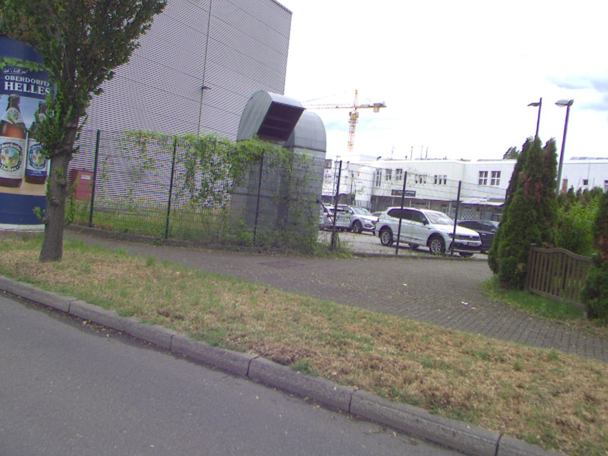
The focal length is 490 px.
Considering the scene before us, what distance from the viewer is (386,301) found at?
28.4ft

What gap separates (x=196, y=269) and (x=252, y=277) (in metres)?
1.30

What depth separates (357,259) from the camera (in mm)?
14221

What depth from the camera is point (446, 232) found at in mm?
17953

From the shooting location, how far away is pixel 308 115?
1554 cm

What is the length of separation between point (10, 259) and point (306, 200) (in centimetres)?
797

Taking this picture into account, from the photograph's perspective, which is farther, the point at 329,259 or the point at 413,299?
the point at 329,259

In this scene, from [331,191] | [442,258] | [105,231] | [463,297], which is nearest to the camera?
[463,297]

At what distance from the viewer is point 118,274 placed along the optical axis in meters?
7.56

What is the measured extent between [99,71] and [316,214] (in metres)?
7.53

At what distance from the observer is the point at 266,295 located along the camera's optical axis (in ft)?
24.1

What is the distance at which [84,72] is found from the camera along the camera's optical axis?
291 inches

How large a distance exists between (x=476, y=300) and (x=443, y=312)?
1.87m

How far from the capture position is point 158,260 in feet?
33.8

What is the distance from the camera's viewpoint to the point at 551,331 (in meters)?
7.61

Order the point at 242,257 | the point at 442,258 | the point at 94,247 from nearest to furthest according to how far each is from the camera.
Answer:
the point at 94,247 → the point at 242,257 → the point at 442,258

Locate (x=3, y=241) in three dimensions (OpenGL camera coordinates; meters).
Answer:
(-5.83, -0.25, -9.50)

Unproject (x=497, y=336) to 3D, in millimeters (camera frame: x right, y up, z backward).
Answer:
(2692, -1442, -6912)

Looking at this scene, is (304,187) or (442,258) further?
(442,258)

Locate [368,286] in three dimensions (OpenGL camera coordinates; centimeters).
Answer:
(128, -113, -987)

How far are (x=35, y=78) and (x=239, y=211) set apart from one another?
17.6 feet

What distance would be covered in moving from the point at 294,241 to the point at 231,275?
4306 mm

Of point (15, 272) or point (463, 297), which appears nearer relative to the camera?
point (15, 272)
